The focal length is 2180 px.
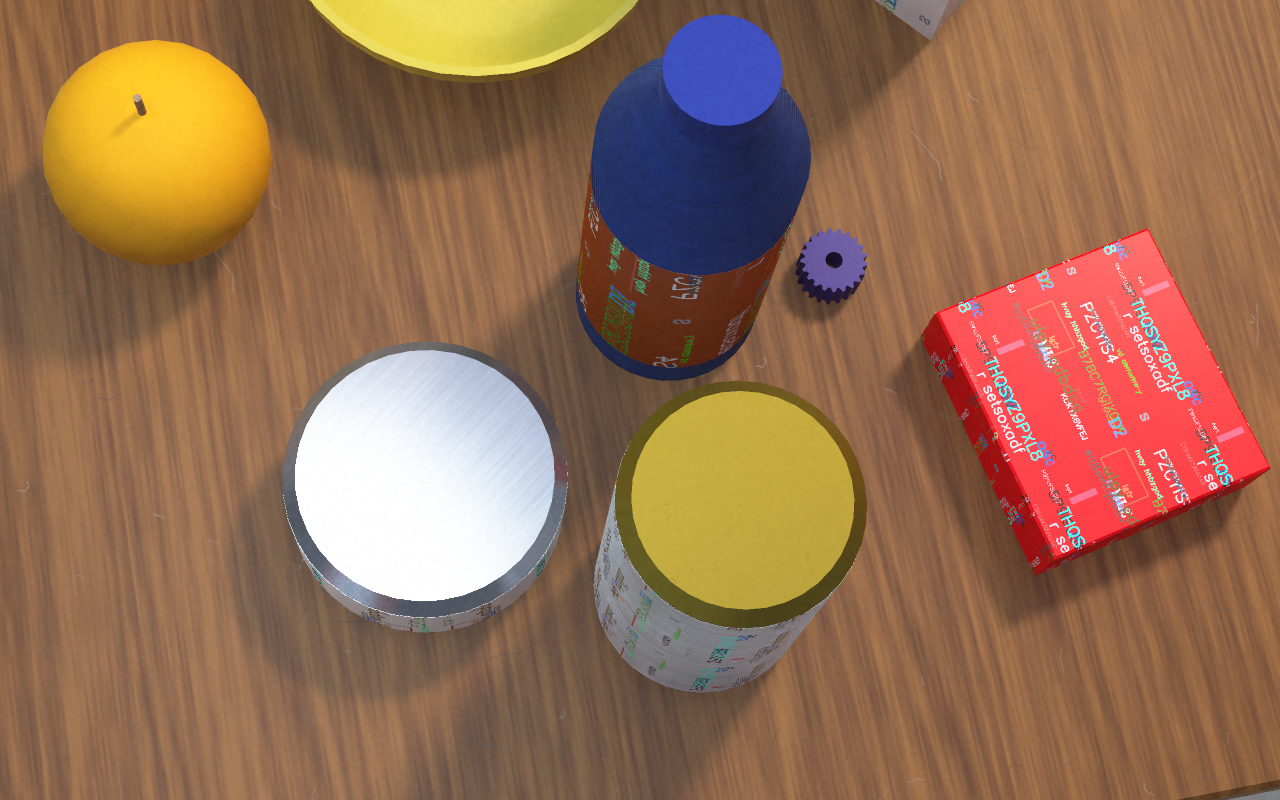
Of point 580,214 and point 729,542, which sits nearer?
point 729,542

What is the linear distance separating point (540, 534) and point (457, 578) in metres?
0.028

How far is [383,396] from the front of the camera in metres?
0.653

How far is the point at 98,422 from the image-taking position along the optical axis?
68.1 centimetres

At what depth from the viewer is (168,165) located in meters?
0.642

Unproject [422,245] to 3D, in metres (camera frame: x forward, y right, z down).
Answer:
(0.704, -0.070, -0.050)

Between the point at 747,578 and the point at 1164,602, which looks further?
the point at 1164,602

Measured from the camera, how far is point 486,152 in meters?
0.714

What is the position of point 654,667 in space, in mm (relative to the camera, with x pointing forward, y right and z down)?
(644, 4, 79)

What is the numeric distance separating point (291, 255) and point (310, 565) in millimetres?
109

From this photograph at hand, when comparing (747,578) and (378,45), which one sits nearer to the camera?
(747,578)

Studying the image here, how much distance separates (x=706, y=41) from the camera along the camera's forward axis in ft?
1.779

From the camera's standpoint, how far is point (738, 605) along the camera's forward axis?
0.554 metres

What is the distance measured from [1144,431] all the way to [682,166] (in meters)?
0.198

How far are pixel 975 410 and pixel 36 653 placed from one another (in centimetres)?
29.8

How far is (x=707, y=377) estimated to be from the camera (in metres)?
0.698

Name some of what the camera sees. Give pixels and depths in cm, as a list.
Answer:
- box (1092, 400): 67.7 cm

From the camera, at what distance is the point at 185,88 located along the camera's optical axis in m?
0.648
